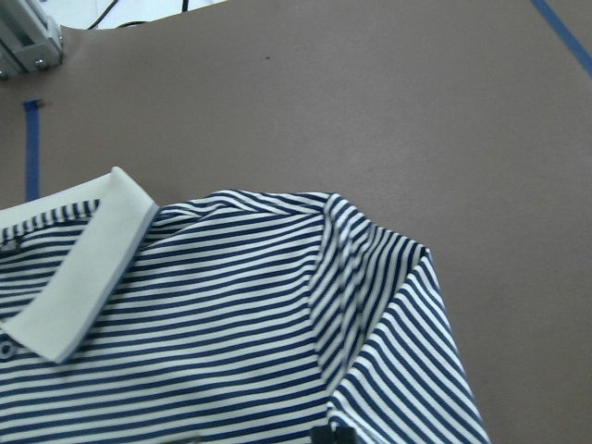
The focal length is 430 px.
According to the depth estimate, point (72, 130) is 0.319 m from the camera.
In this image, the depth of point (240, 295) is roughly 0.248 m.
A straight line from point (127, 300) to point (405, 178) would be 0.187 m long.
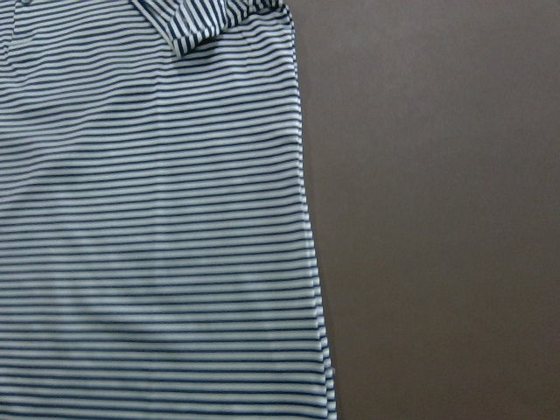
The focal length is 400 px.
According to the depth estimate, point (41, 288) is 0.300 m from the camera.
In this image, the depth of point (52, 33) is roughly 0.346 m.
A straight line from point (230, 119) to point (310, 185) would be 0.079 m long.
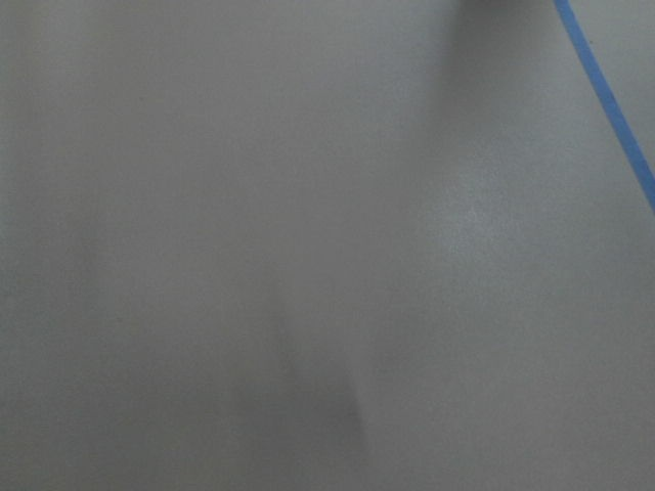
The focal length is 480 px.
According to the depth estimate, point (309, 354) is 0.231 m from the camera.
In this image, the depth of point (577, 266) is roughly 0.249 m.
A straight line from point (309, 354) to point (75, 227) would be 0.144 m long.
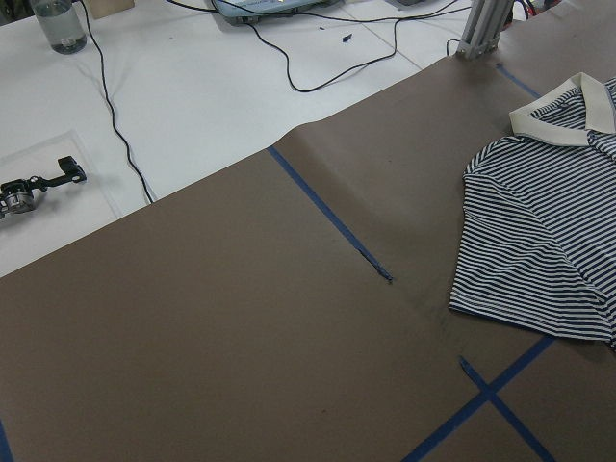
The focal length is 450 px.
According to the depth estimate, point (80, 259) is 0.520 m from the camera.
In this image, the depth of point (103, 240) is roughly 0.534 m.
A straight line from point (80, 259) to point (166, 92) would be 0.426 m long.
